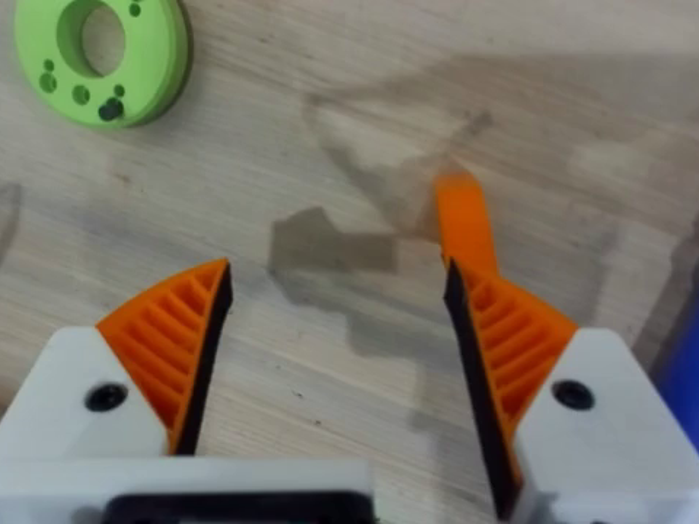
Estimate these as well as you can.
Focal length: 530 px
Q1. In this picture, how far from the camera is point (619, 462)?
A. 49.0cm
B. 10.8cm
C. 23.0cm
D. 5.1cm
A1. B. 10.8cm

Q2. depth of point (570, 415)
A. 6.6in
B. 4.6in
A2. B. 4.6in

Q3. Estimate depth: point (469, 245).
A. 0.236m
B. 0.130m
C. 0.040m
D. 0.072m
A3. A. 0.236m

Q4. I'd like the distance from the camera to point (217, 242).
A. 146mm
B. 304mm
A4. B. 304mm

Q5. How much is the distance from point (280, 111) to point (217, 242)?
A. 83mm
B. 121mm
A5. A. 83mm

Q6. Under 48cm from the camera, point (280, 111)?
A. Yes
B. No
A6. A. Yes

